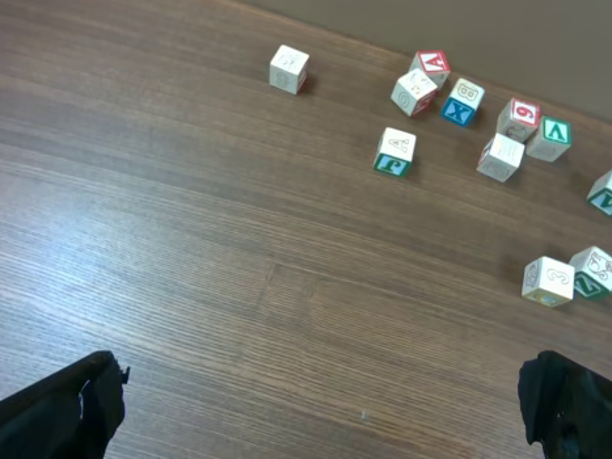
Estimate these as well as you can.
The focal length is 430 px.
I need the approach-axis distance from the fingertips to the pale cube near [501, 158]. ~0.319 m
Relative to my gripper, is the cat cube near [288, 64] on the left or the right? Left
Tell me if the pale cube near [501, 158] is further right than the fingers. Yep
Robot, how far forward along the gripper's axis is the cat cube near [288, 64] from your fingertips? ~0.371 m
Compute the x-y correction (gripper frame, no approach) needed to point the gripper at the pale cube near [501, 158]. Right: 0.162 m, down: 0.049 m
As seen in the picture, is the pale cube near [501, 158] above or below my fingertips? Above
